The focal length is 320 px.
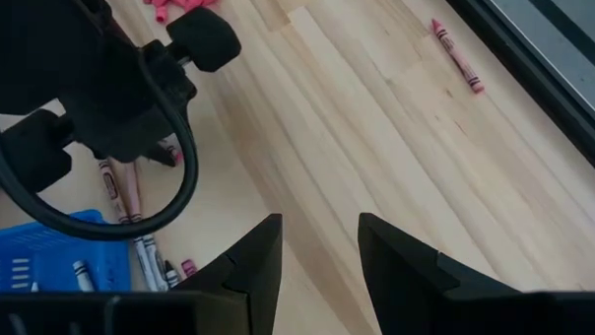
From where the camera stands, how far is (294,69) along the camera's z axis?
33.5cm

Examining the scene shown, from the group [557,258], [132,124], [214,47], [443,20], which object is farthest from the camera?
[443,20]

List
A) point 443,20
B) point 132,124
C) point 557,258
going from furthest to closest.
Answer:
point 443,20 → point 557,258 → point 132,124

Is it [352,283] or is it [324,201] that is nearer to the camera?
[352,283]

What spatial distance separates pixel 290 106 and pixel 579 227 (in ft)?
0.922

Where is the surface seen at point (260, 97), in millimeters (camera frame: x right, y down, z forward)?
(-38, -72, 328)

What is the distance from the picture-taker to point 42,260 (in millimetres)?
288

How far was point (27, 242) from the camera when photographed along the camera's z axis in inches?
10.24

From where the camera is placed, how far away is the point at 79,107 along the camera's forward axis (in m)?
0.177

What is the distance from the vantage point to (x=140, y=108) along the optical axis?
0.180 m

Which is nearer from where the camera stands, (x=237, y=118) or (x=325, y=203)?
(x=325, y=203)

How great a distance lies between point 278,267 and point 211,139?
247 mm

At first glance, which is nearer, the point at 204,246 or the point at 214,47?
the point at 214,47

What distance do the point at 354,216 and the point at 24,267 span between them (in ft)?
0.979

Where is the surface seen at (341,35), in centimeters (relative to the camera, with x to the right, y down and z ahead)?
(4.7, -14.1, 34.4)

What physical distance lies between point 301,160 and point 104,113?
0.571ft

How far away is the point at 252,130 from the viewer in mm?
318

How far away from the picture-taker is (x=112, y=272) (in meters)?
0.259

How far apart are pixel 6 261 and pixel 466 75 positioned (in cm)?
45.3

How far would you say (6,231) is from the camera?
24.2 cm

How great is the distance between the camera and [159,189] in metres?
0.305

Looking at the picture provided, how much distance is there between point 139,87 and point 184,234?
15.6 cm

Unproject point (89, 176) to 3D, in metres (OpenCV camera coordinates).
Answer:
(-0.207, 0.009, 0.312)
